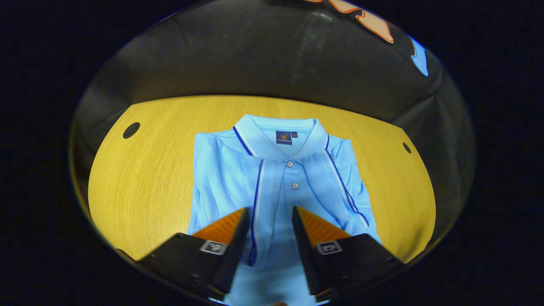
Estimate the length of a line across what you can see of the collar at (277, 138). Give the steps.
True span ~ 14.1 cm
Edge pixels: (237, 136), (328, 141)
Apparent span = sqrt((328 - 237)**2 + (141 - 136)**2) = 91 px
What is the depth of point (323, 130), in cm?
21.7
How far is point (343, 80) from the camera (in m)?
0.236
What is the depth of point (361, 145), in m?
0.241
